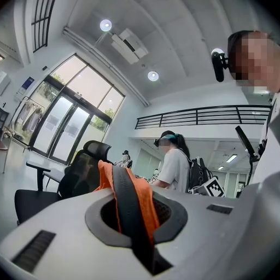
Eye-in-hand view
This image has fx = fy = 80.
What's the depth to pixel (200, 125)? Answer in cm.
231 cm
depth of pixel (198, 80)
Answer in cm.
310 cm
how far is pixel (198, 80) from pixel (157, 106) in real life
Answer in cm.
252 cm
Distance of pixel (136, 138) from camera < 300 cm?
No
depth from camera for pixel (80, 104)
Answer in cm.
268 cm
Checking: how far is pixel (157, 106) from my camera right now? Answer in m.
4.16 m
